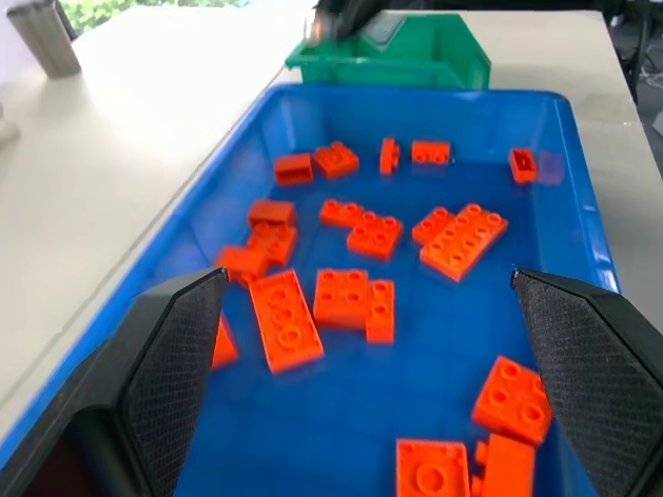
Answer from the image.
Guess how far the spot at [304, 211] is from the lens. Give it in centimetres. I'd estimate 30.6 centimetres.
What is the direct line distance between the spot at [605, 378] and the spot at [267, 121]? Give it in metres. 0.297 metres or so.
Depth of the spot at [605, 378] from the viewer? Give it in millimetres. Estimated at 67 millimetres.
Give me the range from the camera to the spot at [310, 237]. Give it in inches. I'd say 11.2 inches.
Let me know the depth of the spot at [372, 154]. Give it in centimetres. About 34.8 centimetres from the camera.
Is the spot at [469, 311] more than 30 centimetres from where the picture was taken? No
